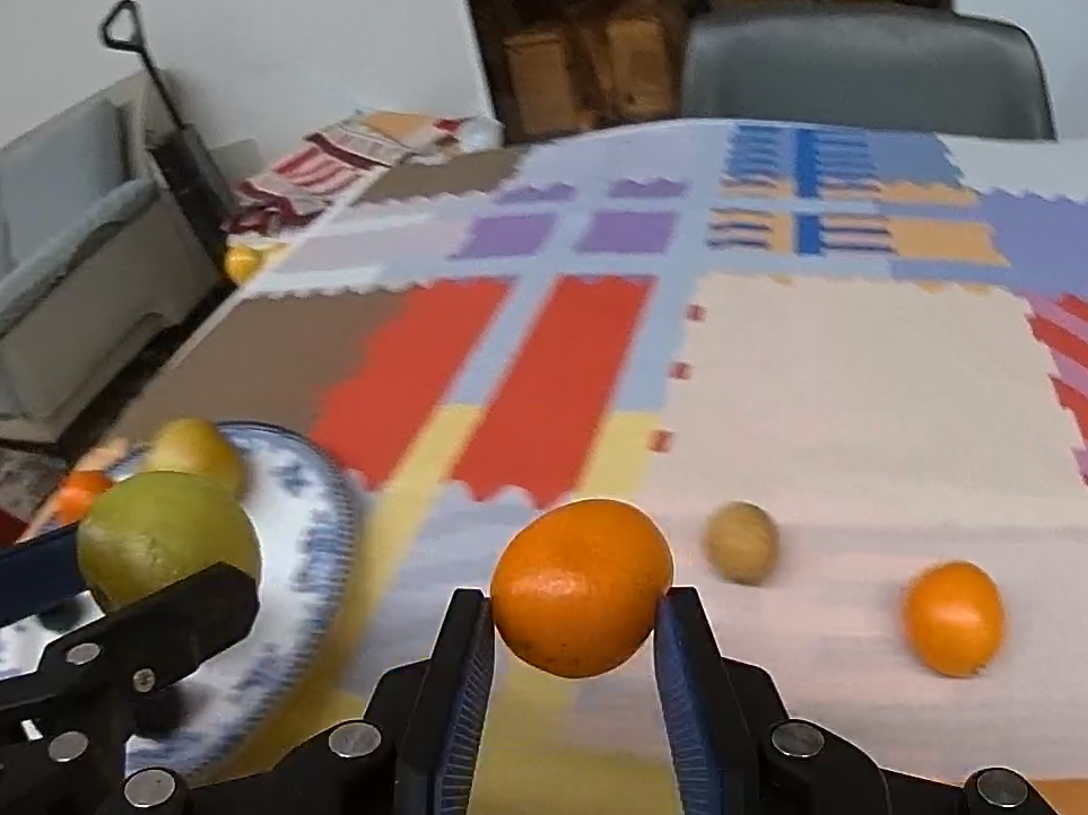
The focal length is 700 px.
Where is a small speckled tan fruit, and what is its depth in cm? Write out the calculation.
Pixel: (741, 543)
Endpoints: (741, 502), (741, 584)
Span in pixels = 584 - 502 = 82 px
Actual span: about 2.7 cm
Depth = focal length * actual span / span in pixels = 700 * 2.7 / 82 = 23.0 cm
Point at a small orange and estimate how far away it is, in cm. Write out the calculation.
Pixel: (577, 584)
Endpoints: (542, 670), (615, 500)
Span in pixels = sqrt((615 - 542)^2 + (670 - 500)^2) = 185 px
Actual span: about 3.3 cm
Depth = focal length * actual span / span in pixels = 700 * 3.3 / 185 = 12.5 cm
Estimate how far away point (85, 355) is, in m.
1.573
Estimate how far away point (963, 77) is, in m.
0.519
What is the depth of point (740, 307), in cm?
36.2
